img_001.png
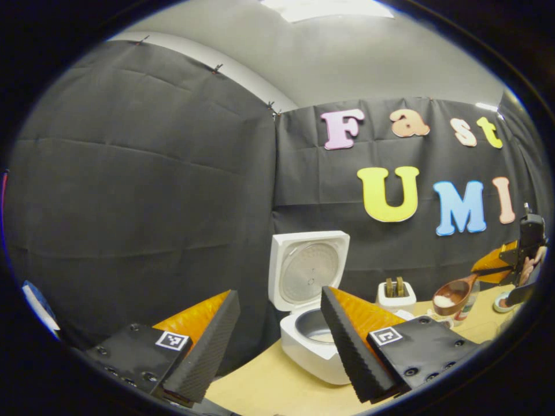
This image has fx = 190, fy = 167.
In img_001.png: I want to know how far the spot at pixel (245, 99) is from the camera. Around 106.1 cm
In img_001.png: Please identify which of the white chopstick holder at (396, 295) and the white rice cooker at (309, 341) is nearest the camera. The white rice cooker
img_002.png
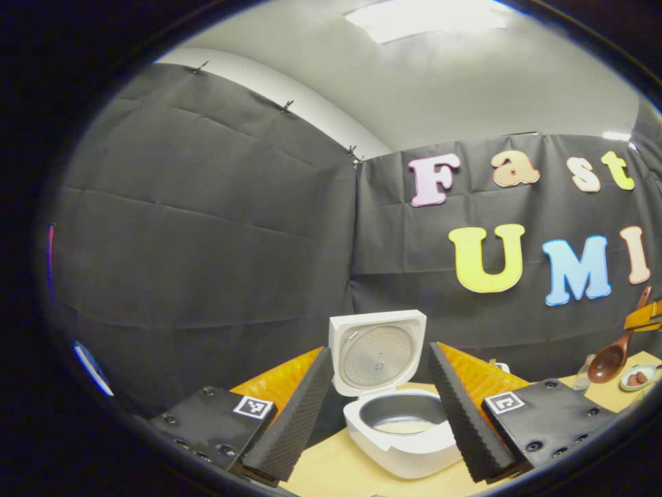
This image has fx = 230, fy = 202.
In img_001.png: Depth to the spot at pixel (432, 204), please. Around 70.8 cm
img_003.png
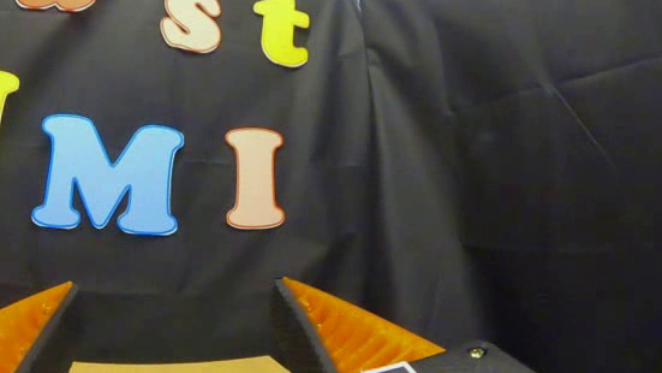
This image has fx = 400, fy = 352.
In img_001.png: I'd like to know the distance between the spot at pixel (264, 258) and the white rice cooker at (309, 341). Around 75.1 cm
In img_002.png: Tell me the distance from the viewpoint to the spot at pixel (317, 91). Around 218.8 cm
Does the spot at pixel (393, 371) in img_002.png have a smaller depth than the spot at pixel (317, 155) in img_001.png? Yes
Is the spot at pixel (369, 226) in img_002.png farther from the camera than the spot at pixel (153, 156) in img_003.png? Yes
